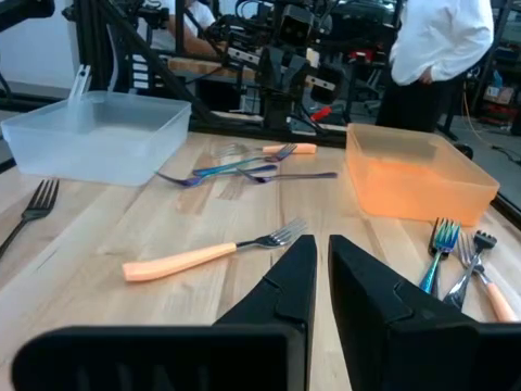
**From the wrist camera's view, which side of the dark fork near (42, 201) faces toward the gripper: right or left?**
right

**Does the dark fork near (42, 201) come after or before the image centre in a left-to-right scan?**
before

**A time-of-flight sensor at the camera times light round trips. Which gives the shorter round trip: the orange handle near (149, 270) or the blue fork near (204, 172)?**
the orange handle

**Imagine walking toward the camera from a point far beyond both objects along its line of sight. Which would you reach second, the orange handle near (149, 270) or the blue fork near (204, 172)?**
the orange handle

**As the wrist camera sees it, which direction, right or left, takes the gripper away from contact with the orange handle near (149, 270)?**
right

